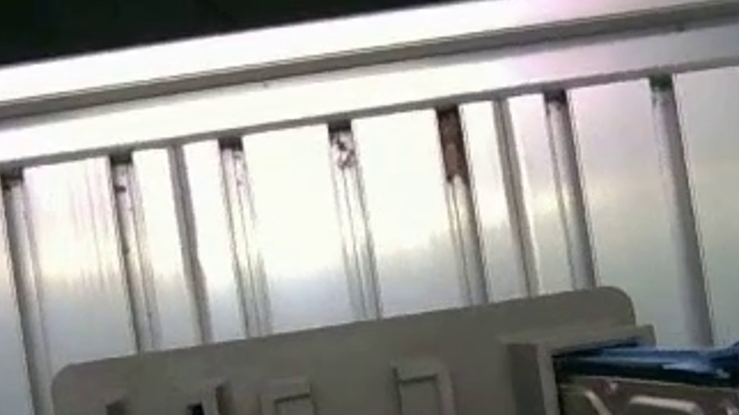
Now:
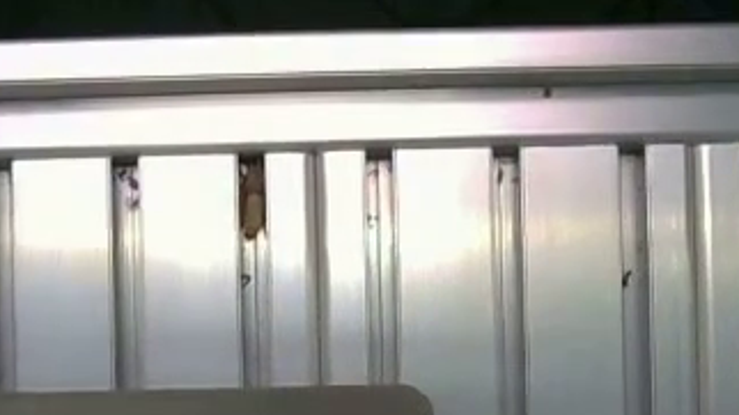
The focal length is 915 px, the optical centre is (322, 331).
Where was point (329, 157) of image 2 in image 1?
[513, 102]
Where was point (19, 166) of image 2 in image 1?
[249, 140]
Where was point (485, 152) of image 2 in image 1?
[644, 82]
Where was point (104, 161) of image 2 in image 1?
[322, 128]
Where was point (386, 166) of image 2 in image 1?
[559, 105]
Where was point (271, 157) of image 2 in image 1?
[465, 107]
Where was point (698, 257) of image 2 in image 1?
out of view
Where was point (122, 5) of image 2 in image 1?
[135, 27]
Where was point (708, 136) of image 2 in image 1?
out of view
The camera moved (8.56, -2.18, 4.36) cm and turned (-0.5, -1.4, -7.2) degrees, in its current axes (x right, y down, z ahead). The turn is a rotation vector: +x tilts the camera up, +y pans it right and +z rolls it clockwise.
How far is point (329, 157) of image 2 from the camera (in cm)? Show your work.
Same point in image 1: (513, 102)
Lens distortion: small
With the camera's turn undone = (513, 102) rotated by (0.5, 1.4, 7.2) degrees = (565, 120)
Parallax in x = 565 - 329 = 236 px
Pixels from centre = 565 - 322 = 243 px
Depth = (focal length * move right - pixels from centre * move ahead) / parallax = (915 * 8.56 - 243 * 4.36) / 236 = (7832.4 - 1059.48) / 236 = 6772.92 / 236 = 28.7 cm
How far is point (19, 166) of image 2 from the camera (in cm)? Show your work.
Same point in image 1: (249, 140)
Lens distortion: small
With the camera's turn undone = (249, 140) rotated by (0.5, 1.4, 7.2) degrees = (296, 126)
Parallax in x = 296 - 19 = 277 px
Pixels from centre = 296 - 322 = -26 px
Depth = (focal length * move right - pixels from centre * move ahead) / parallax = (915 * 8.56 - (-26) * 4.36) / 277 = (7832.4 - (-113.36)) / 277 = 7945.76 / 277 = 28.7 cm
